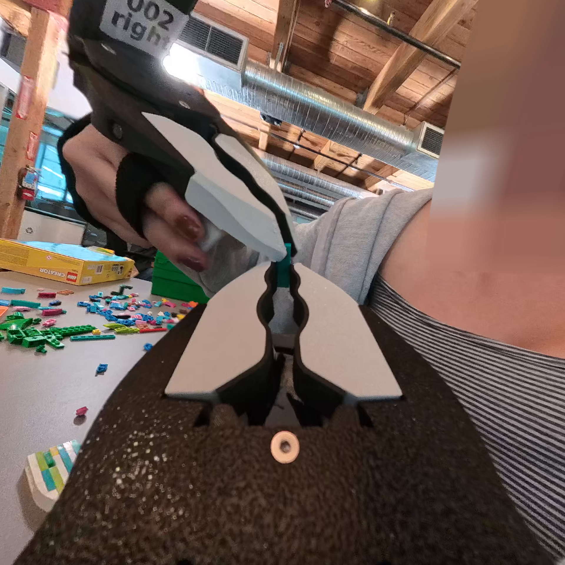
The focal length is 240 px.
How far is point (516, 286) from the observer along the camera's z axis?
0.183 m

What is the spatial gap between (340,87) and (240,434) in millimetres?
4132

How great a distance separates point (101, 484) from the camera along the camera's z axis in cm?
4.7

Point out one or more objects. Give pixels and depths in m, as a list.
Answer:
- small teal brick (283, 275): 0.133 m
- grey table (46, 397): 0.199 m

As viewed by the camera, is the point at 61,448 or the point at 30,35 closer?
the point at 61,448

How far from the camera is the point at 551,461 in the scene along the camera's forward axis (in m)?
0.134

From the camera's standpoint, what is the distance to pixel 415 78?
8.855 feet

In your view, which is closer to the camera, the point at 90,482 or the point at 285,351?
the point at 90,482

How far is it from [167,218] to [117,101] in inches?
2.01

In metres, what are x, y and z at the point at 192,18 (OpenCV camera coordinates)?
(-0.815, -2.373, 2.135)

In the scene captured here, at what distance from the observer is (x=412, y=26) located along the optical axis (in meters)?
2.251

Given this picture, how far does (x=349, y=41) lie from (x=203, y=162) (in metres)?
3.584

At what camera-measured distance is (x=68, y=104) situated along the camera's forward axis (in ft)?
12.276

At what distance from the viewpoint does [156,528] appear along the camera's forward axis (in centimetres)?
3.9

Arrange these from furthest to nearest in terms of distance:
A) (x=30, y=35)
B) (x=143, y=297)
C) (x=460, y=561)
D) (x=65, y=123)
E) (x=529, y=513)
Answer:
(x=65, y=123), (x=30, y=35), (x=143, y=297), (x=529, y=513), (x=460, y=561)

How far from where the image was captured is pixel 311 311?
0.091 metres

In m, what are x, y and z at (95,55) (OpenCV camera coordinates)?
(-0.087, -0.106, 0.111)

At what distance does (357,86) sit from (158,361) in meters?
4.060
